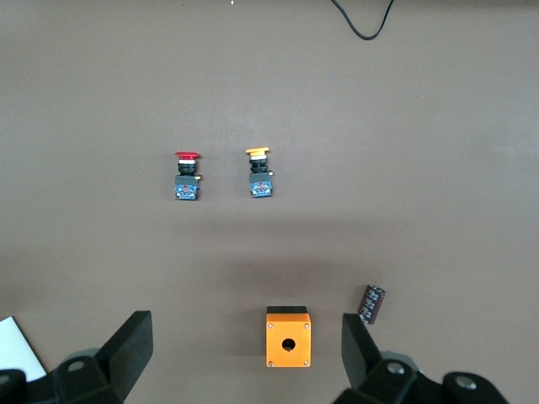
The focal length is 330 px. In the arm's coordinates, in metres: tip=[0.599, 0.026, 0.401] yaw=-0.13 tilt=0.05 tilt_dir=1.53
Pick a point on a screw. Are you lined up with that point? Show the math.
Screw: at (465, 382)
Spot straight below the gripper: (264, 222)
Error right in the image ≈ 0.067 m
Error up in the image ≈ 0.011 m (as if seen from straight overhead; perspective puts the point's pixel below the landing spot)
Image right, in the arm's axes = (cos(yaw), sin(yaw)) = (cos(-0.13), sin(-0.13)) = (0.992, -0.130)
Image up, in the arm's axes = (-sin(yaw), cos(yaw)) = (0.130, 0.992)
Move = error right · image right + error up · image up = 0.067 · (0.992, -0.130) + 0.011 · (0.130, 0.992) = (0.068, 0.002) m
Goal = tip + move = (0.599, 0.026) + (0.068, 0.002) = (0.667, 0.028) m
Distance to move = √(0.068² + 0.002²) = 0.068 m
Lined up (within 0.02 m)? 0.068 ≥ 0.02, so no
